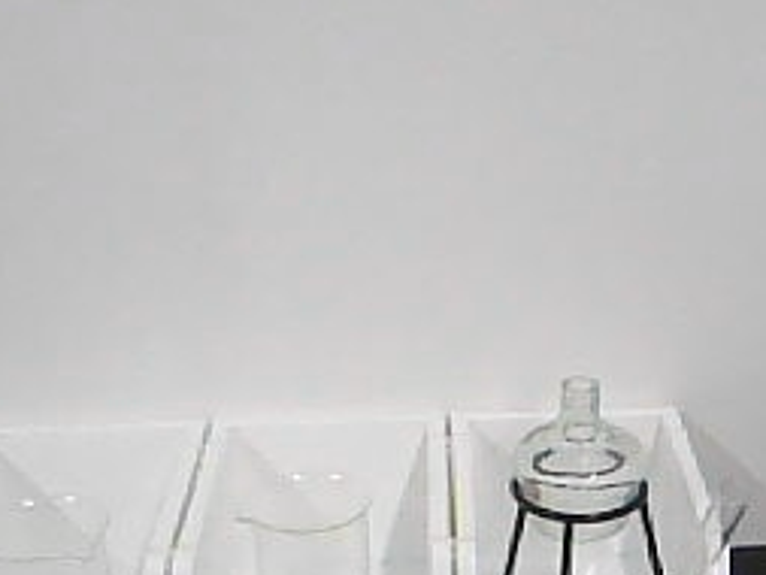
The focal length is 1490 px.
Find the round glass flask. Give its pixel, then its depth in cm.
(564, 464), 88.8 cm
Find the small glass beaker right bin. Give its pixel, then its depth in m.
(700, 570), 0.838 m
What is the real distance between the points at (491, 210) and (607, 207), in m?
0.074
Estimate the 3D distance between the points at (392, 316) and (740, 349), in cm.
23.3
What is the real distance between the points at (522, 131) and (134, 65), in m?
0.238
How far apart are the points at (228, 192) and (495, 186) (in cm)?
16.6
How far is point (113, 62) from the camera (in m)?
0.895
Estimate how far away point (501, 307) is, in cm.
98.0
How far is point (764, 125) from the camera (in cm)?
93.9
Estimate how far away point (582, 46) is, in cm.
91.3
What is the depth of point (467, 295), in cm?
97.3
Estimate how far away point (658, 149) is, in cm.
94.1
